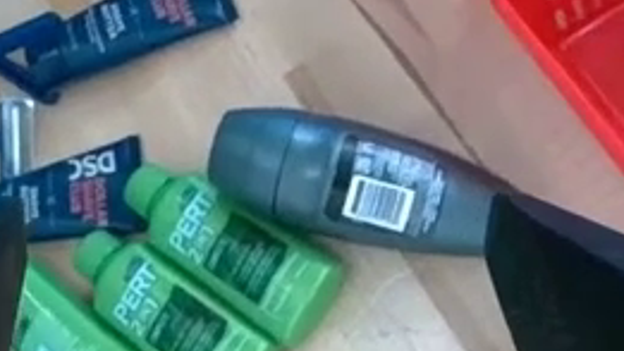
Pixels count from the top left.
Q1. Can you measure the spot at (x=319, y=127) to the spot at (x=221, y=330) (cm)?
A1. Approximately 9 cm.

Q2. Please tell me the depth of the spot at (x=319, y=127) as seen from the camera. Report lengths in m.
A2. Around 0.29 m.

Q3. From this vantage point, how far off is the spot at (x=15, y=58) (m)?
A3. That's 0.39 m.

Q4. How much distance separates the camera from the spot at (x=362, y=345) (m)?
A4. The camera is 0.31 m from the spot at (x=362, y=345).

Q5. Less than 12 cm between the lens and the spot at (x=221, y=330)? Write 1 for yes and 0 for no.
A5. 0

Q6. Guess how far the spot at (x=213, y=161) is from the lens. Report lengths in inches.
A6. About 12 in from the camera.

